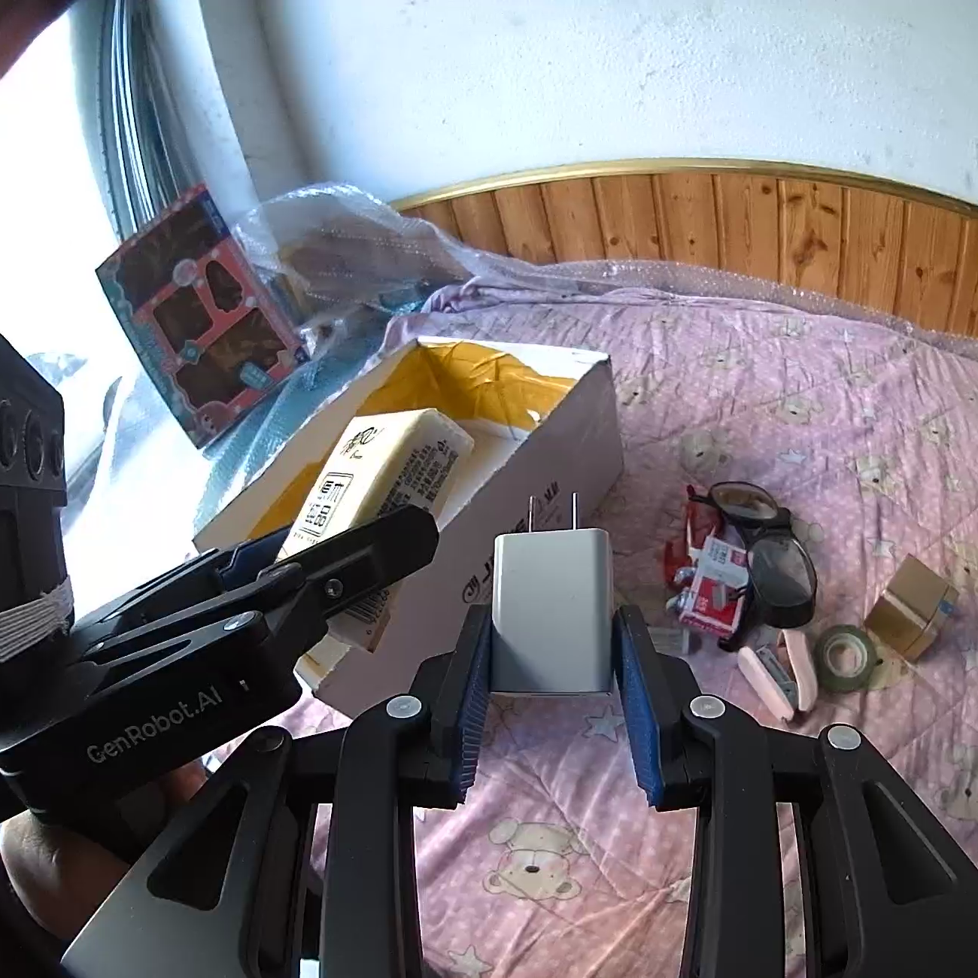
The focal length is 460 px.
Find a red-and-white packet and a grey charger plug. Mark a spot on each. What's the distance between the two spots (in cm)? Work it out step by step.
Red-and-white packet: pixel (718, 591), depth ~ 29.1 cm
Grey charger plug: pixel (554, 610), depth ~ 11.1 cm
Difference in the image plane ~ 11.7 cm
Depth difference = 29.1 - 11.1 = 18.0 cm
Distance = sqrt(difference in the image plane**2 + depth difference**2) = sqrt(11.7**2 + 18.0**2) = 21.5 cm
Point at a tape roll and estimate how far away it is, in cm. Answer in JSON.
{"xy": [849, 655], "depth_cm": 26.0}
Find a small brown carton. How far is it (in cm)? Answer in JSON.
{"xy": [913, 618], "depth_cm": 22.4}
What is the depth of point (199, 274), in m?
0.622
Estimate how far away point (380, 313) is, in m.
0.830
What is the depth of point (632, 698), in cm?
9.1
